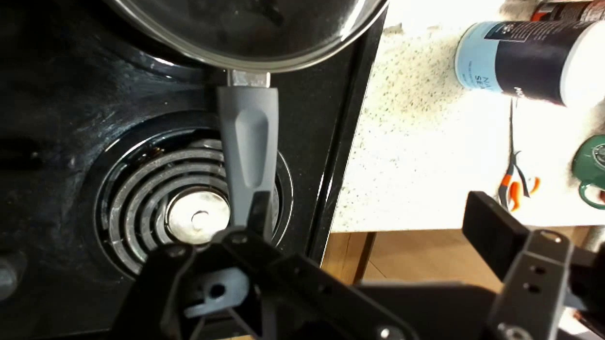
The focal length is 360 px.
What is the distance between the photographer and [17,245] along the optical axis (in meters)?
0.280

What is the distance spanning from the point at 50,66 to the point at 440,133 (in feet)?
1.377

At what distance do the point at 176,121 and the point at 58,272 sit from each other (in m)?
0.162

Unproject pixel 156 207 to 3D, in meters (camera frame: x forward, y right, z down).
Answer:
(0.302, -0.124, 0.032)

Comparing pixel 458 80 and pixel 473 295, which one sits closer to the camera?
pixel 473 295

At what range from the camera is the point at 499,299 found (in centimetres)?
8.0

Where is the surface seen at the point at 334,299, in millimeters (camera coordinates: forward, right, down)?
(82, 7, 30)

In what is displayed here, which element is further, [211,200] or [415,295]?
[211,200]

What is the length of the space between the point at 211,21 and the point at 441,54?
0.324 m

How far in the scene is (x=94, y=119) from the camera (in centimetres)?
27.0

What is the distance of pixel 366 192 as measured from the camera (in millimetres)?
454

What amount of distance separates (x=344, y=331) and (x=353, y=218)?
397 millimetres

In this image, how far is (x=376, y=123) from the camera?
1.388 ft

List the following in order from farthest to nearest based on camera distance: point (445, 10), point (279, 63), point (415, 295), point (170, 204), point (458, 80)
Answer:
point (458, 80) → point (445, 10) → point (170, 204) → point (279, 63) → point (415, 295)

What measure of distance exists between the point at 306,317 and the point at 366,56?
0.296 metres

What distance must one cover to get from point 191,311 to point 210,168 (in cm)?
21.0

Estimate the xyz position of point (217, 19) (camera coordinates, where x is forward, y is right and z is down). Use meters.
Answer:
(0.190, -0.045, -0.080)

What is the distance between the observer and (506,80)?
371 millimetres

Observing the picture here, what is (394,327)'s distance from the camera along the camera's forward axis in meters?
0.071

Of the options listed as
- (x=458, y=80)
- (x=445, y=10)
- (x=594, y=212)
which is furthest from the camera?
(x=594, y=212)

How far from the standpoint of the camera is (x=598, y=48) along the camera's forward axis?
309mm

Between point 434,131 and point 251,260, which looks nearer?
point 251,260

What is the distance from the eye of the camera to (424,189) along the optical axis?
497 mm
